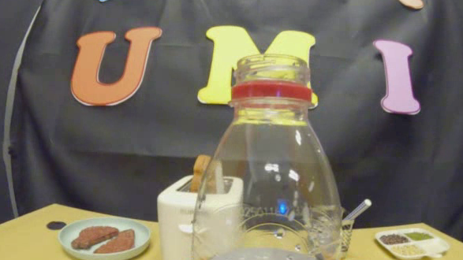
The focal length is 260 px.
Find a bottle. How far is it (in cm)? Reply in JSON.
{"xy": [266, 247], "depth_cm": 8.3}
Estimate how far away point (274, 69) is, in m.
0.09
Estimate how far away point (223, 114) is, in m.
0.68
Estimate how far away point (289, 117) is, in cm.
9.2
